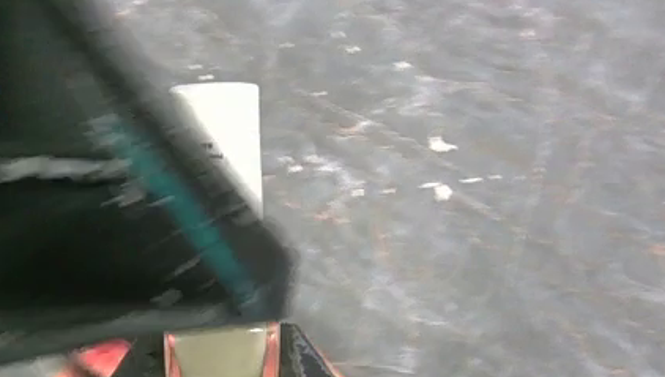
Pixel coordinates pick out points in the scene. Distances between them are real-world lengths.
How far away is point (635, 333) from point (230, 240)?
0.291 m

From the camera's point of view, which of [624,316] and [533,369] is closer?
[533,369]

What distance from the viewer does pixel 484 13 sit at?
1.278 feet

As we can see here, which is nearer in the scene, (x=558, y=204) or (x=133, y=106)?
(x=133, y=106)

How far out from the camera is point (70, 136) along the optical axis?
0.081 meters

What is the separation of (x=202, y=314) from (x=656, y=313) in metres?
0.305

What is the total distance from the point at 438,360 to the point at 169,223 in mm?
232

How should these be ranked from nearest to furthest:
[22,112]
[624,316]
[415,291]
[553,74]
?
[22,112], [415,291], [624,316], [553,74]

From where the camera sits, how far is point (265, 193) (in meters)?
0.310

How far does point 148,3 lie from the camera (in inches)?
13.03

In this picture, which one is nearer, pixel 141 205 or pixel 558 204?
pixel 141 205

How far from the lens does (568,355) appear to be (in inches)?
12.67

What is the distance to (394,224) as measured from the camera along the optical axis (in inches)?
12.68

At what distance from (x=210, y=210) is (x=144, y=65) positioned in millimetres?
240

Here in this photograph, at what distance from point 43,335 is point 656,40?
1.347ft

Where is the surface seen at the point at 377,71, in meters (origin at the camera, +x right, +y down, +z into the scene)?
(0.021, -0.057, 0.354)

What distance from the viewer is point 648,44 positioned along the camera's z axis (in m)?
0.414

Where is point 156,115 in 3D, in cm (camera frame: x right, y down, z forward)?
(-2.3, -0.9, 8.8)

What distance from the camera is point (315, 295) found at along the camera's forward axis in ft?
0.974

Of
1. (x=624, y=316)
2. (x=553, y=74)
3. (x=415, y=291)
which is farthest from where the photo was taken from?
(x=553, y=74)

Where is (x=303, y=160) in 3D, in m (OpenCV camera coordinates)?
(-0.015, -0.013, 0.322)

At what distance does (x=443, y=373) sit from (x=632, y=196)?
0.144 m

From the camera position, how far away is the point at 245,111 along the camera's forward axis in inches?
4.47
